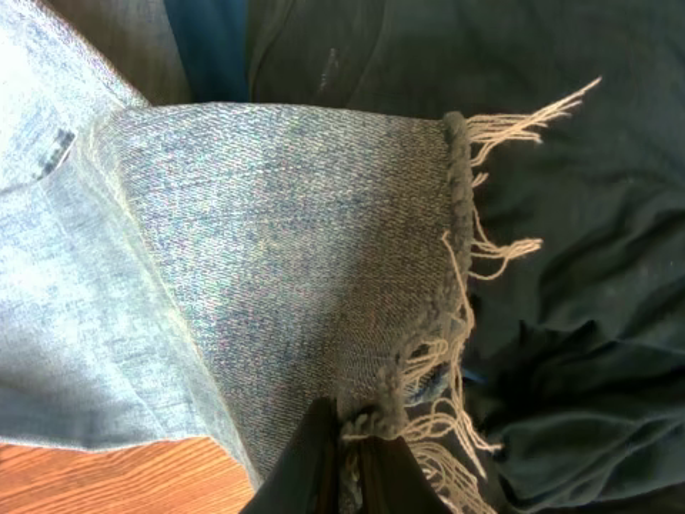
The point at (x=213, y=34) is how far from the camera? 22 centimeters
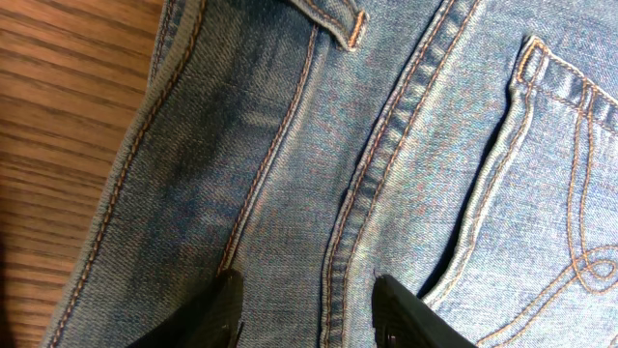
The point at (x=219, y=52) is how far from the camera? 10 centimeters
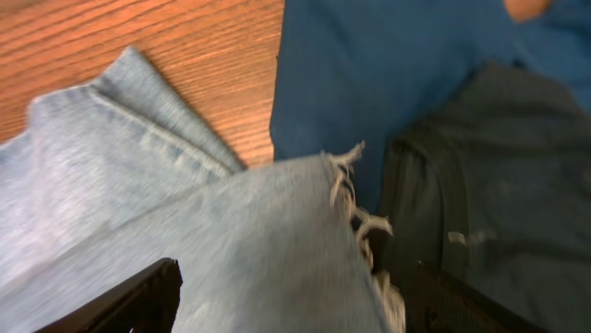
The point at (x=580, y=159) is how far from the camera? 16 centimeters
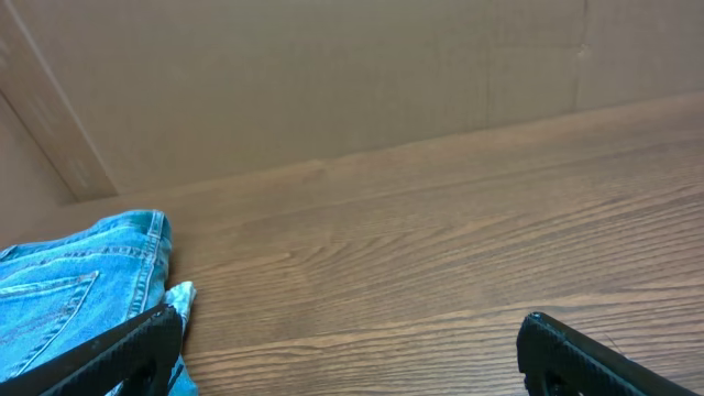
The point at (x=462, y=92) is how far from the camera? 58 centimeters
